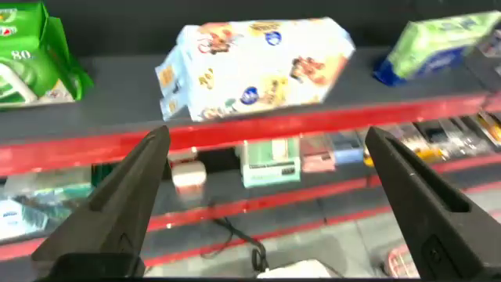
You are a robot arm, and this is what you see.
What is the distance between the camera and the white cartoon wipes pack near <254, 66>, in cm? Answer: About 28.7 cm.
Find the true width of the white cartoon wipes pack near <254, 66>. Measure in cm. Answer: Probably around 11.3 cm.
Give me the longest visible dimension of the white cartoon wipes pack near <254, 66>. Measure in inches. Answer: It measures roughly 9.9 in.
